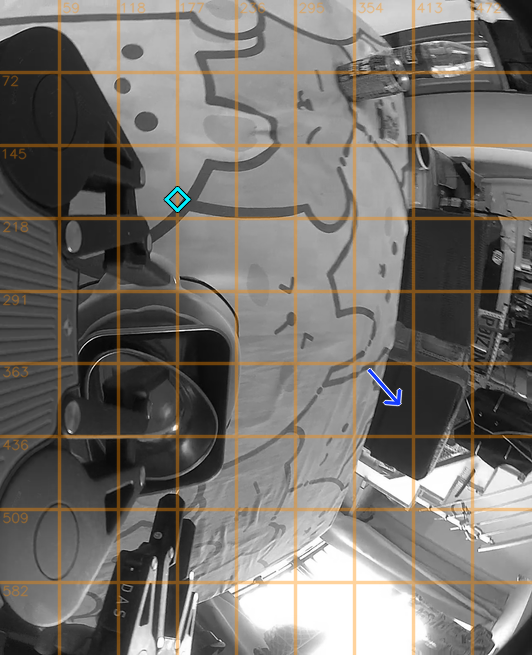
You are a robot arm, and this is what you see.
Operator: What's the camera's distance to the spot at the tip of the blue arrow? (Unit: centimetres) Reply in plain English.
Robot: 95.8 centimeters, roughly.
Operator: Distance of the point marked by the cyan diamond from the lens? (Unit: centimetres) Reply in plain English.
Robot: It's roughly 26.0 centimeters from the lens.
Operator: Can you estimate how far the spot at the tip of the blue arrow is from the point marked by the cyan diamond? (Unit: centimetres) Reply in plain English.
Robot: Straight line: 102.8 centimeters.
